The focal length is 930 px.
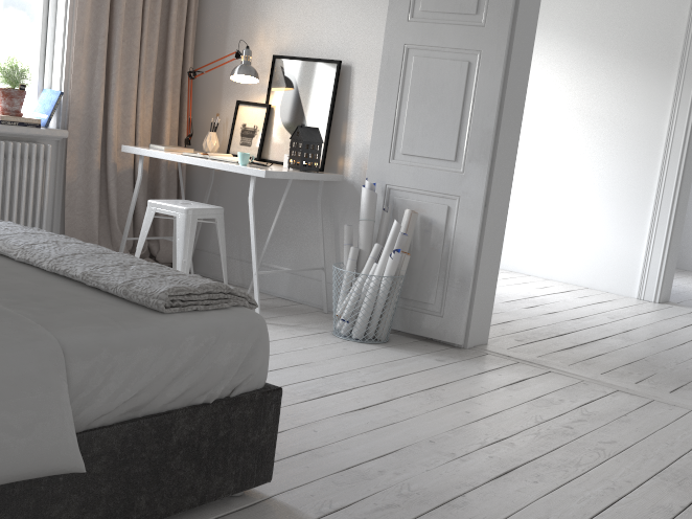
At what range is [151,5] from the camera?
217 inches

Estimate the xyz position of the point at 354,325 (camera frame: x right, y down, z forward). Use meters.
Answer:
(0.04, 0.33, 4.59)

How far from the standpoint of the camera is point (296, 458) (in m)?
2.92

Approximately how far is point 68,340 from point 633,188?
19.8 feet

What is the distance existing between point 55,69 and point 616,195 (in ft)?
14.3

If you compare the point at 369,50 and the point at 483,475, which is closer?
the point at 483,475

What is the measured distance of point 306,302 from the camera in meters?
5.39

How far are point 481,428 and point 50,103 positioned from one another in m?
3.09

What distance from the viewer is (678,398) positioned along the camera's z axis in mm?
4271

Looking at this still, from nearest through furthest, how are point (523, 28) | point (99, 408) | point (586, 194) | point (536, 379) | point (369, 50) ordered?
1. point (99, 408)
2. point (536, 379)
3. point (523, 28)
4. point (369, 50)
5. point (586, 194)

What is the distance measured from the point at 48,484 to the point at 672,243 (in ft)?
19.9

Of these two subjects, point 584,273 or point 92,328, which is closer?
point 92,328

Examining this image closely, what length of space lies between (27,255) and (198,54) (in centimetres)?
349

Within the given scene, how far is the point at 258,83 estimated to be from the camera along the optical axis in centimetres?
555

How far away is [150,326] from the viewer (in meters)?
2.21

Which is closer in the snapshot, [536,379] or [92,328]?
[92,328]

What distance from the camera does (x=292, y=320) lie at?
16.1 feet

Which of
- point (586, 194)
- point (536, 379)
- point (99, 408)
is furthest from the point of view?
point (586, 194)

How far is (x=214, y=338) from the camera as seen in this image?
2343 millimetres

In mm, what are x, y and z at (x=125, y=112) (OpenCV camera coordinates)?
(-1279, -852, 5452)

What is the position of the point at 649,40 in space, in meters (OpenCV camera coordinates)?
(2.34, -1.69, 7.16)

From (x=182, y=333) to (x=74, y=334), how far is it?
0.96 feet

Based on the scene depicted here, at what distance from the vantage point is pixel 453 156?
467 centimetres
